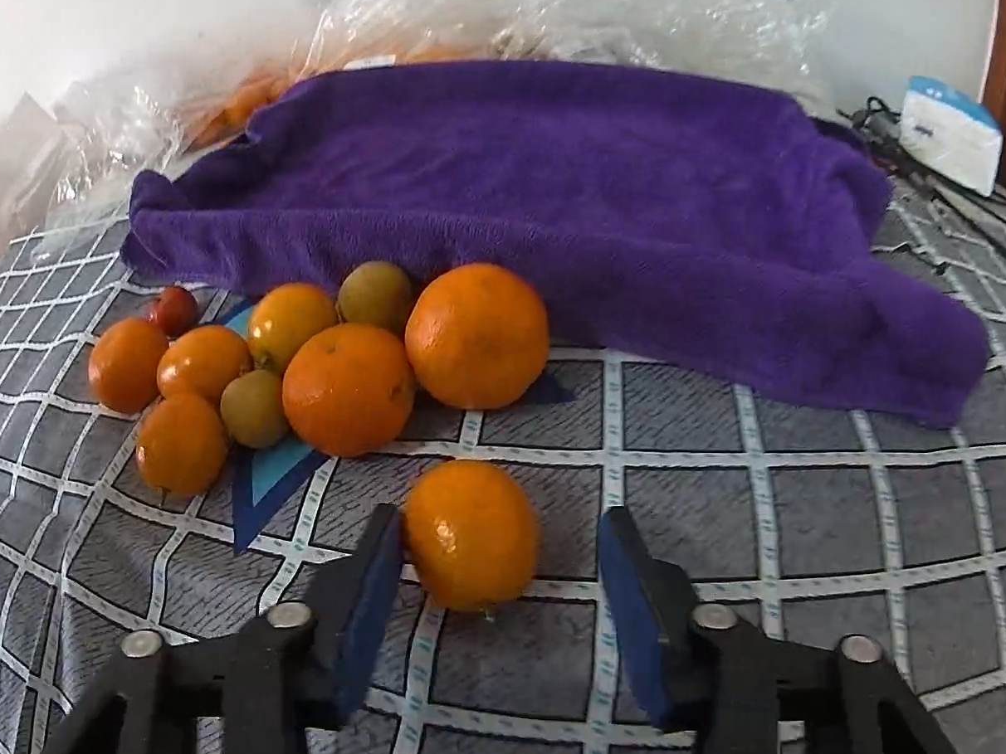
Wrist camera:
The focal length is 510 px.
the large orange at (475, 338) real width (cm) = 4
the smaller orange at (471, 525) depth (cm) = 11
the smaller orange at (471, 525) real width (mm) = 29
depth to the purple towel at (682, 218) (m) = 0.20
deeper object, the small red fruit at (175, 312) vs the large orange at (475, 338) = small red fruit
